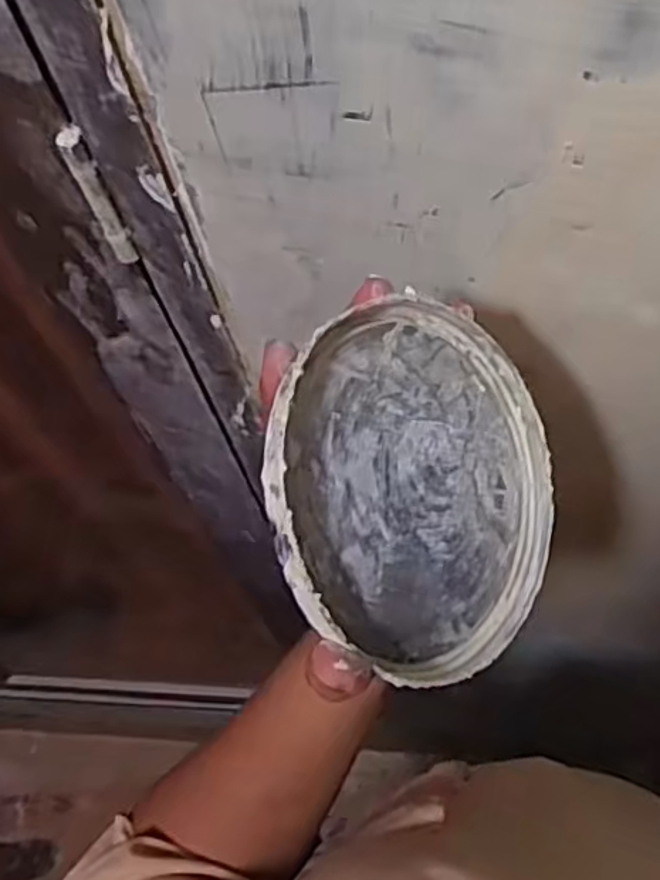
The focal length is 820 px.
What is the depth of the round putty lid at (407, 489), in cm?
33.4
